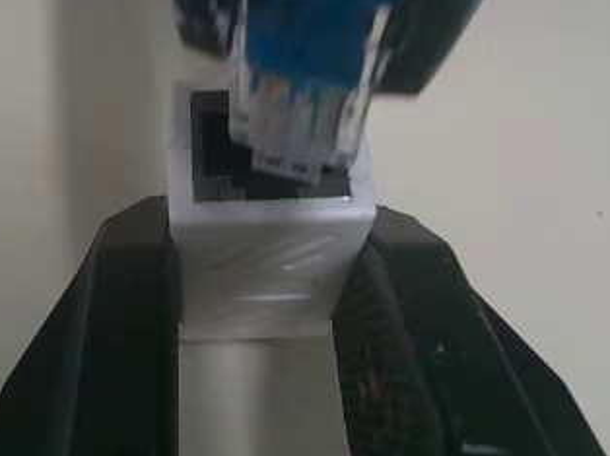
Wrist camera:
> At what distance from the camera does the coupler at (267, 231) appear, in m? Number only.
0.078
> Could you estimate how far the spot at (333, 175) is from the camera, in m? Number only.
0.079
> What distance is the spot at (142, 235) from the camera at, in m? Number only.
0.079
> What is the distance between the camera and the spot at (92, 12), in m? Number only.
0.115
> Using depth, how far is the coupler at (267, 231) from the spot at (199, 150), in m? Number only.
0.011
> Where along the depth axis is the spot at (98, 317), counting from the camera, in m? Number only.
0.068
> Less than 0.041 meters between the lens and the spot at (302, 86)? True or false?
False
